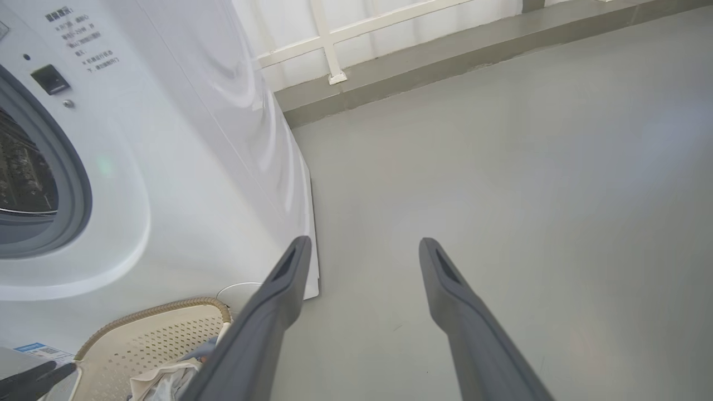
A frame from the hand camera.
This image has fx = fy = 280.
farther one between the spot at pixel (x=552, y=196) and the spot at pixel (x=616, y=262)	the spot at pixel (x=552, y=196)
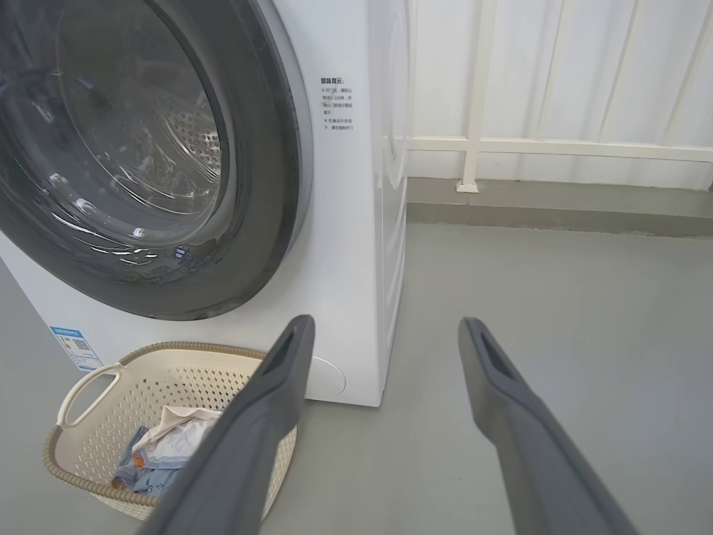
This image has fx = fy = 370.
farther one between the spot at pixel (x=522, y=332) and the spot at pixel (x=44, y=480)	the spot at pixel (x=522, y=332)
